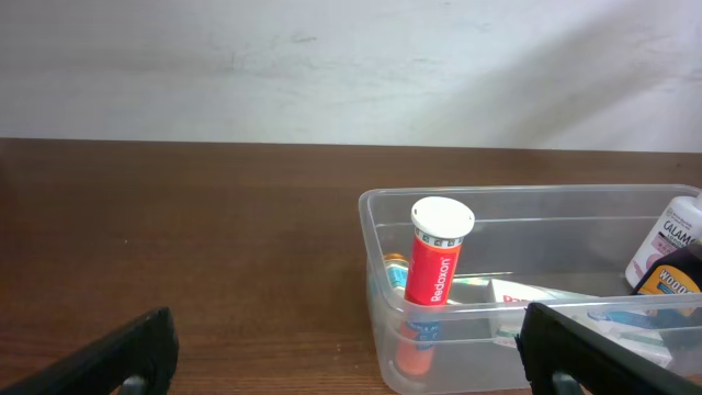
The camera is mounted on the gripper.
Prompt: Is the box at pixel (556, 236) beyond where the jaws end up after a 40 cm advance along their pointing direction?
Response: No.

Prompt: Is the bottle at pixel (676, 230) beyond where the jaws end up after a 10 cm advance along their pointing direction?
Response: Yes.

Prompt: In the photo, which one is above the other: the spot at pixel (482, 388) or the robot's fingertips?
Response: The robot's fingertips.

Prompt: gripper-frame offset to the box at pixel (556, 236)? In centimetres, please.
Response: 19.5 cm right / 11.0 cm down / 21.8 cm forward.

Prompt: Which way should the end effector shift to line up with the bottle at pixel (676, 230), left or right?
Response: Right.

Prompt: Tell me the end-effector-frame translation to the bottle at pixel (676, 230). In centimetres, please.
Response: 27.7 cm right / 8.6 cm down / 18.9 cm forward.

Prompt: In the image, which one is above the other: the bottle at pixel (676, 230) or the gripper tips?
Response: The bottle at pixel (676, 230).

